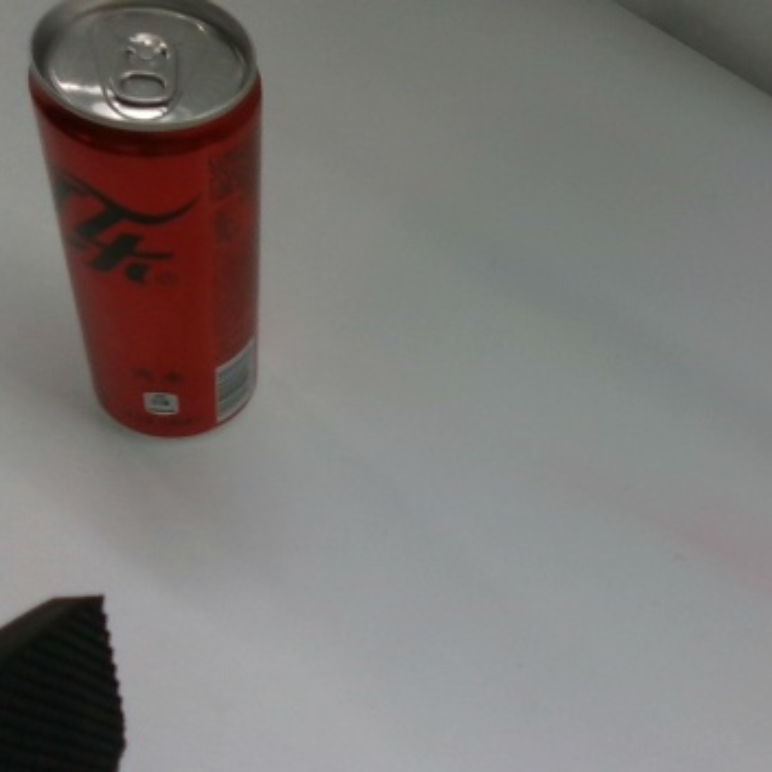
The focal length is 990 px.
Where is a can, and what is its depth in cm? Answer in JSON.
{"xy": [145, 75], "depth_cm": 23.5}
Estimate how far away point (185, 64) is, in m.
0.240
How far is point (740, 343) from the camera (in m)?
0.441
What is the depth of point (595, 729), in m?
0.326
